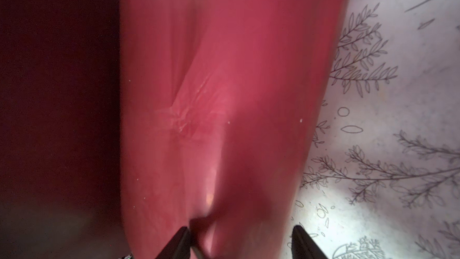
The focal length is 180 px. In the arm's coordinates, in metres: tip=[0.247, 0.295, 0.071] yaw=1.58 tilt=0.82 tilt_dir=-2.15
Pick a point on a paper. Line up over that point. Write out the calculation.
Paper: pixel (224, 92)
Spot straight below the gripper: (240, 236)
Error right in the image ~ 0.013 m, after correcting for the viewing angle (in raw pixels, the point is left of the landing spot)
Error up in the image ~ 0.068 m
Image right, in the arm's axes = (cos(yaw), sin(yaw)) = (cos(1.58), sin(1.58)) = (-0.009, 1.000)
Image up, in the arm's axes = (-sin(yaw), cos(yaw)) = (-1.000, -0.009)
Move = error right * image right + error up * image up = 0.013 * (-0.009, 1.000) + 0.068 * (-1.000, -0.009) = (-0.068, 0.012) m
New position = tip + move = (0.247, 0.295) + (-0.068, 0.012) = (0.179, 0.307) m
Distance to move = sqrt((-0.068)**2 + 0.012**2) = 0.069 m
Lined up before the move (within 0.02 m)? 0.069 >= 0.02, so no
